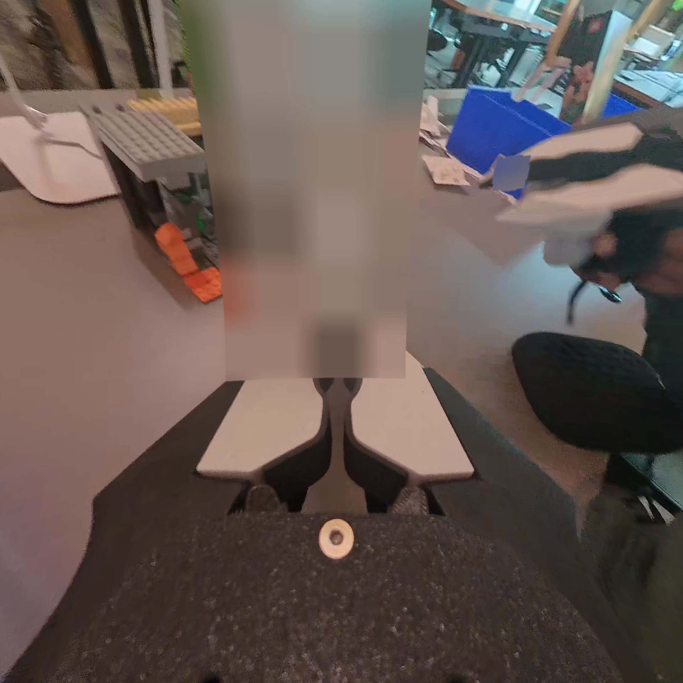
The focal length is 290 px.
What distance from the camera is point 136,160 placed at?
0.191 meters

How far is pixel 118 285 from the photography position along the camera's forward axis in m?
0.247

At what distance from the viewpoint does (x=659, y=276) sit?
20.5 centimetres

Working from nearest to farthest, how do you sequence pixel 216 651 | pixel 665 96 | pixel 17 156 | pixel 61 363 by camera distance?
1. pixel 216 651
2. pixel 61 363
3. pixel 17 156
4. pixel 665 96

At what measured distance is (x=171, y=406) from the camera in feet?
0.673

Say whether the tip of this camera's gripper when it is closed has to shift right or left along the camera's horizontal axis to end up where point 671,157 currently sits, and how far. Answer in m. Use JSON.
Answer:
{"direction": "right", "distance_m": 0.196}

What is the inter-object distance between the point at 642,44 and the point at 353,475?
23.375 ft

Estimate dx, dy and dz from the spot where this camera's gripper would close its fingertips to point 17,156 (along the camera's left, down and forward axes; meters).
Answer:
(0.329, -0.180, 0.149)

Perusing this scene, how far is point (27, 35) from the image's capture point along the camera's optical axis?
5.955 feet

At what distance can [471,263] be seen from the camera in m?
0.395

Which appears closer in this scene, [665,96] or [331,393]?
[331,393]

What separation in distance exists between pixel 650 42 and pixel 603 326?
6.732 meters

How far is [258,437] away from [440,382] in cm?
5.6

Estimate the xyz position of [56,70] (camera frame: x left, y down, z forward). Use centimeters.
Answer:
(167.0, -158.9, 167.8)

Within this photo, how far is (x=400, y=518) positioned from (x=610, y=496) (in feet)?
0.987

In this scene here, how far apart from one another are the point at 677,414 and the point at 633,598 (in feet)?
0.696

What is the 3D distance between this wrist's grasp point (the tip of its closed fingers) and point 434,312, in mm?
211

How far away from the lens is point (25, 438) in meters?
0.175

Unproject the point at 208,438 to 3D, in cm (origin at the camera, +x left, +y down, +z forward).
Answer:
(3.3, 2.4, 7.0)

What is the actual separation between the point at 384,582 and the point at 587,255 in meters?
0.238

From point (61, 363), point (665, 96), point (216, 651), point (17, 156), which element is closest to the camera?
point (216, 651)

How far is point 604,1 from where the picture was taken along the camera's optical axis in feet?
2.323

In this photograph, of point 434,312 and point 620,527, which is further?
point 434,312

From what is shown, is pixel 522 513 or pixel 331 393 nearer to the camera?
pixel 522 513

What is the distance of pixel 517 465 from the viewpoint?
0.066 m

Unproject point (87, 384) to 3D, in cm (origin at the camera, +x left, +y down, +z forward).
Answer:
(17.7, 3.0, 19.9)

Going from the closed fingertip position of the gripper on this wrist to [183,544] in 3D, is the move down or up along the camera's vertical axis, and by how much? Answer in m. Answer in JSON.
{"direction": "down", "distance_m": 0.043}
